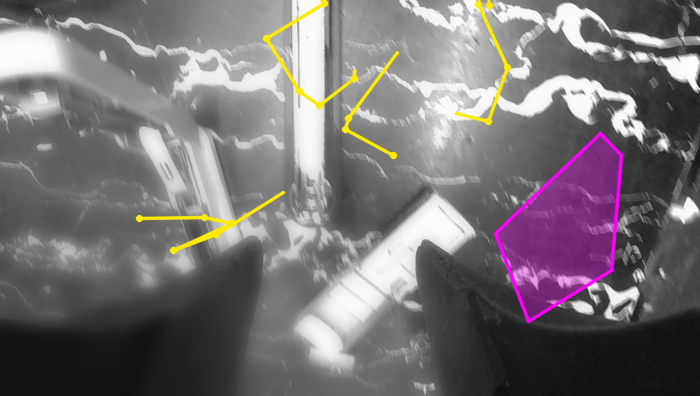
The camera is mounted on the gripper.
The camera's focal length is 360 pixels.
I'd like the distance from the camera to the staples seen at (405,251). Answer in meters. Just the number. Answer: 0.219
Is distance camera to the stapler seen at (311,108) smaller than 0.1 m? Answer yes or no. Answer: No.
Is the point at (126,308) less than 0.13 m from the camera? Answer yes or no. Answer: Yes.
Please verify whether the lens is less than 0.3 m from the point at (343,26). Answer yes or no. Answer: Yes.
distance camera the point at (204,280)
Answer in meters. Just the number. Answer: 0.096
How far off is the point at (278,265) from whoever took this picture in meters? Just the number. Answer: 0.245
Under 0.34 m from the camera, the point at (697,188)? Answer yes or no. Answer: Yes.
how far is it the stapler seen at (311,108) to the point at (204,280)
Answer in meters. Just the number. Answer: 0.124
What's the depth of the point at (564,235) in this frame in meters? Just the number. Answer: 0.238
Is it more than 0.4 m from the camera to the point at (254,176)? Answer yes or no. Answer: No.
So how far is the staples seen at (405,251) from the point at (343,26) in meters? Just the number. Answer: 0.139
